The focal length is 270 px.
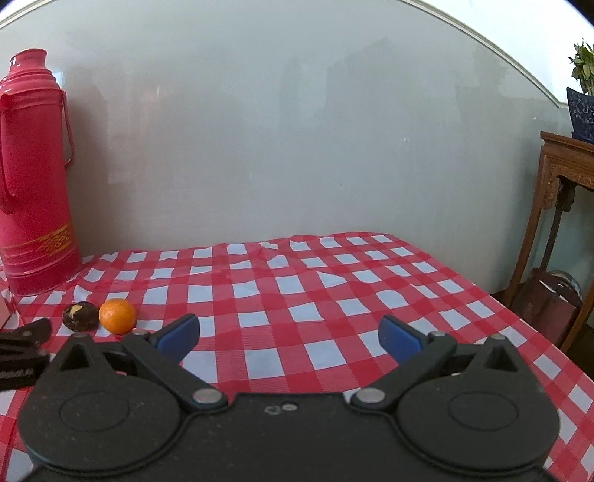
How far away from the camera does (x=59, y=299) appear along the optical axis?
267 mm

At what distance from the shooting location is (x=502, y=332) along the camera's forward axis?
24.0cm

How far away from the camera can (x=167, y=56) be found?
1.085 ft

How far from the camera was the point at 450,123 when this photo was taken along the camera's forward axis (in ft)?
1.641

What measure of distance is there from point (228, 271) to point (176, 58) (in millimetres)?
353

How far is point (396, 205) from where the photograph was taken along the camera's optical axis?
53.9 cm

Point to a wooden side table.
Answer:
(564, 178)

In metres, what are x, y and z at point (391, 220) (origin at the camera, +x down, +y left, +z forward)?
(-0.067, -0.214, 0.548)

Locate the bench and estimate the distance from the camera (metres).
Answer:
(334, 282), 0.348 metres

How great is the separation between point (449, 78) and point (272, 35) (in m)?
0.404

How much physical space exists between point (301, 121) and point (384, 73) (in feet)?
0.662

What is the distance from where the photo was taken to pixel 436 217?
580 millimetres

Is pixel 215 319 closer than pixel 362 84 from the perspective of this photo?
Yes

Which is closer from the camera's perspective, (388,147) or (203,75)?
(203,75)

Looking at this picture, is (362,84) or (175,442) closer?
(175,442)

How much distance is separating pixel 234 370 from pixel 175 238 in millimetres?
305

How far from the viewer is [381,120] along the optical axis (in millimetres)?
464

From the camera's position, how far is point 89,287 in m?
0.298

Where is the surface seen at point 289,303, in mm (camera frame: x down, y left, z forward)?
(58, 0, 306)
